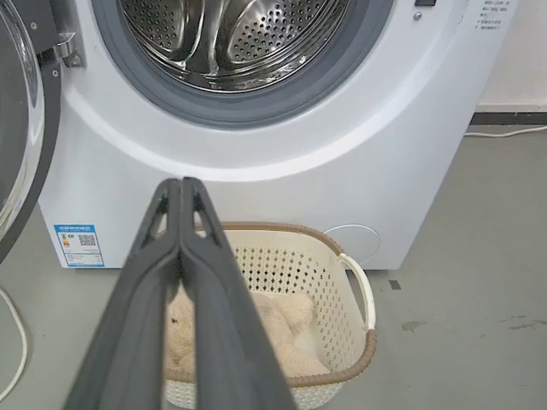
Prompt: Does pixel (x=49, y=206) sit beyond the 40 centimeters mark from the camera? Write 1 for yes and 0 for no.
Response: 1

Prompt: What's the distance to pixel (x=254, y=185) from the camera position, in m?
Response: 0.558 meters

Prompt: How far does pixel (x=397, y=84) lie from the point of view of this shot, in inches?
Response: 19.8 inches

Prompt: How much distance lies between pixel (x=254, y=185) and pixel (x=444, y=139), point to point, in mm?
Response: 259 millimeters

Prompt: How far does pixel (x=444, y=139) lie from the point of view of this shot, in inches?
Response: 21.5 inches

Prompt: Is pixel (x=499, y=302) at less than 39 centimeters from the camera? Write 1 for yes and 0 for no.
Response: 0

